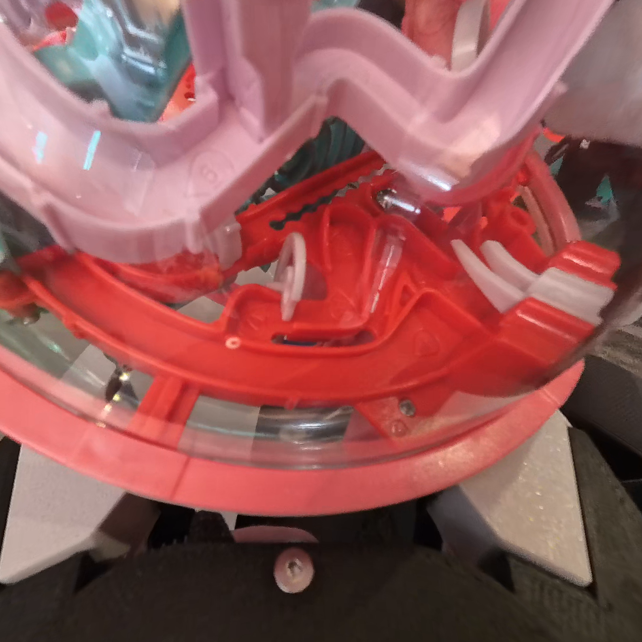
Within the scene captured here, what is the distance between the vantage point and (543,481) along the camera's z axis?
6.8cm

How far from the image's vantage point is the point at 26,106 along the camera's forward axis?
0.145 ft

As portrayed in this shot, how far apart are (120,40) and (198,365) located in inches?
1.84

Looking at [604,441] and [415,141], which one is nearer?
[415,141]

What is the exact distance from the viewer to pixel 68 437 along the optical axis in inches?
1.72

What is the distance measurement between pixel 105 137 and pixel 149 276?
0.02 meters

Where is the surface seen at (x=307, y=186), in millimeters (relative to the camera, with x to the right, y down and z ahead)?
(-3, -26, 67)

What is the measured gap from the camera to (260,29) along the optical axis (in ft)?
0.13

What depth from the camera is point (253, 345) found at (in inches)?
2.18

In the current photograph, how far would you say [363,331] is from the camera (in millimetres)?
65

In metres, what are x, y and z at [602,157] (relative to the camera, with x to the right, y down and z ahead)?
(0.066, -0.038, 0.086)

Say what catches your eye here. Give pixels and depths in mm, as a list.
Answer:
- ball [285, 249]: 62 mm

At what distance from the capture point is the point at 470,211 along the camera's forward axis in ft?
0.24

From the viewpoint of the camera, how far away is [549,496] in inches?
2.54

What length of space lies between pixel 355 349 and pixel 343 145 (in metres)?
0.04

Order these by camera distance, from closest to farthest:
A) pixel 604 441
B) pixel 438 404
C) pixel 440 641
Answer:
pixel 440 641 → pixel 438 404 → pixel 604 441

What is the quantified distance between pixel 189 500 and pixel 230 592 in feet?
0.05

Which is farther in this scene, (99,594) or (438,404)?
(438,404)
